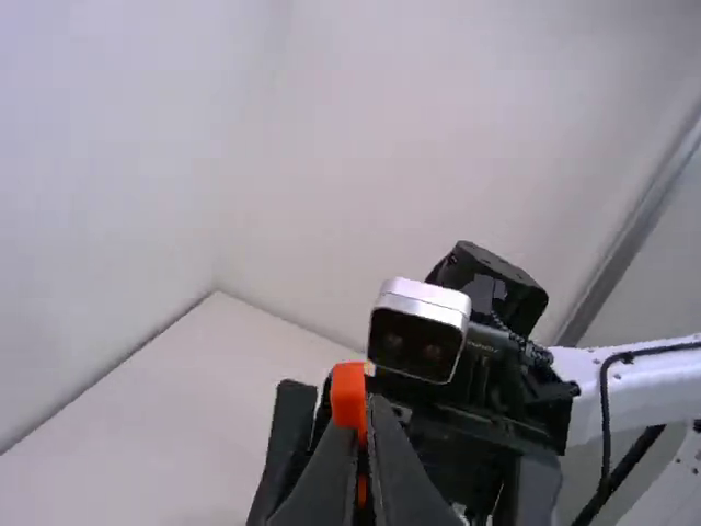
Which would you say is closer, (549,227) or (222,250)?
(549,227)

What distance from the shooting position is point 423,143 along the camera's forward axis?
873 mm

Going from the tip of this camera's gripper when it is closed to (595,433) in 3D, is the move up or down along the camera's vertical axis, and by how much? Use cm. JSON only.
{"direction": "down", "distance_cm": 9.1}

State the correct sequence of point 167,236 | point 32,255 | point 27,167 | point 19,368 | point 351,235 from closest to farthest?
point 27,167, point 32,255, point 19,368, point 167,236, point 351,235

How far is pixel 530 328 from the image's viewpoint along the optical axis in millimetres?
294

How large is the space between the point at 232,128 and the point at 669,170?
0.82 metres

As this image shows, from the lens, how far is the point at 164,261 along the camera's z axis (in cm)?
75.9

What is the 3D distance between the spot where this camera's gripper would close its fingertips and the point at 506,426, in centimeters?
14.9

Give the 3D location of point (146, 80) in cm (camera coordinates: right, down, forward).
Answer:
(-27.1, -23.6, 53.7)

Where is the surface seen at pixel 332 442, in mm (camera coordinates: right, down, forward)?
(-5, 30, 73)

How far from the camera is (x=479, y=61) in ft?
2.65

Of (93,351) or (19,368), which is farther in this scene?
(93,351)

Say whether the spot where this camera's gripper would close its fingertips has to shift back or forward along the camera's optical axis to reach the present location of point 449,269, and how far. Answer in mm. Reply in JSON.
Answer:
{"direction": "forward", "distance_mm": 192}

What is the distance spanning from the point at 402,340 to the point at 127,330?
0.68m

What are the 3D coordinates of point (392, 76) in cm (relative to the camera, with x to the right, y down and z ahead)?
(6.4, -37.7, 84.1)

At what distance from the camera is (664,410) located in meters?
0.33

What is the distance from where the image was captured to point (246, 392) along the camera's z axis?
0.77 m

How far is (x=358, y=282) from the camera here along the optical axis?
0.99 metres

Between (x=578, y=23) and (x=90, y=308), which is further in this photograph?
(x=578, y=23)

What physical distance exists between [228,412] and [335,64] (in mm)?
685

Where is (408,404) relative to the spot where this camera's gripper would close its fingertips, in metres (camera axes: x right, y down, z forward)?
(0.024, 0.035, 0.120)

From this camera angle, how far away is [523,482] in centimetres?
18.4

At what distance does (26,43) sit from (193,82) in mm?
271

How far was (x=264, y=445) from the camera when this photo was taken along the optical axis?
0.68m

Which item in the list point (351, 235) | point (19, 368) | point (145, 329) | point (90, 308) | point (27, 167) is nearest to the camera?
point (27, 167)

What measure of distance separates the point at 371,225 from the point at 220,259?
37.4 centimetres

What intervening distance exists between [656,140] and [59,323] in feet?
3.39
